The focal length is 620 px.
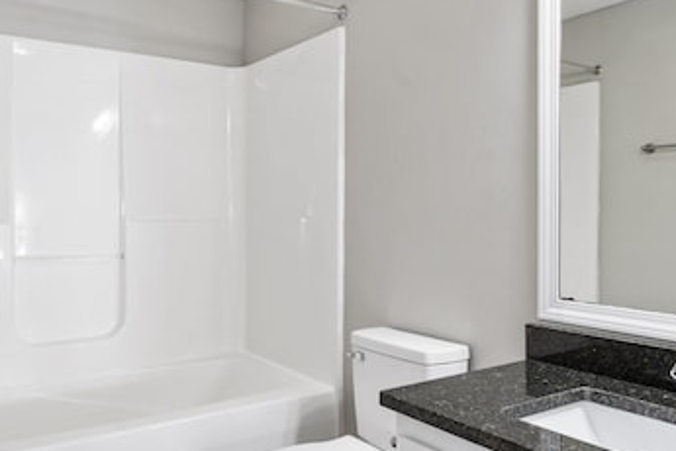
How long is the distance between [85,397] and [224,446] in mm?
825

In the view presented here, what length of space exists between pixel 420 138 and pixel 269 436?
126 centimetres

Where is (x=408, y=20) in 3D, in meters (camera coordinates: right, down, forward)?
(0.25, -0.74, 2.26)

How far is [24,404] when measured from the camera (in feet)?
8.44

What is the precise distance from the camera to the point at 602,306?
1671 millimetres

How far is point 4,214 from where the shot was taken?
8.54 ft

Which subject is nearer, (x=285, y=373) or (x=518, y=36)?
(x=518, y=36)

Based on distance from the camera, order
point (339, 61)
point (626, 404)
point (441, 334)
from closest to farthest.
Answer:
point (626, 404), point (441, 334), point (339, 61)

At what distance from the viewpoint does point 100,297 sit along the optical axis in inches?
113

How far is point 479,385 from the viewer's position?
59.2 inches

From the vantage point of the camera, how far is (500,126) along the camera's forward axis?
76.2 inches

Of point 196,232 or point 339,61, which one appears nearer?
point 339,61

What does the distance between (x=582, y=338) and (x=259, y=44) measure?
87.5 inches

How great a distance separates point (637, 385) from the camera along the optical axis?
1.52 m

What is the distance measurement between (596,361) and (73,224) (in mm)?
2222

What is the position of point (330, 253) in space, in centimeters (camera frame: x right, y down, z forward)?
(-4, 12, 262)

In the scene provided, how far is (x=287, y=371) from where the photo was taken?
2861mm

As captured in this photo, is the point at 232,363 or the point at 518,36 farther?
the point at 232,363

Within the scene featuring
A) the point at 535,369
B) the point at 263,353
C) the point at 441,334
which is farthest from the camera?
the point at 263,353

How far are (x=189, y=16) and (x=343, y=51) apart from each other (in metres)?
1.07

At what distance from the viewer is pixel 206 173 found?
315 centimetres

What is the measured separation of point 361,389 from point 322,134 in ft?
3.51

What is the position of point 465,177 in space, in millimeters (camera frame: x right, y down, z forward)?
(409, -157, 2058)
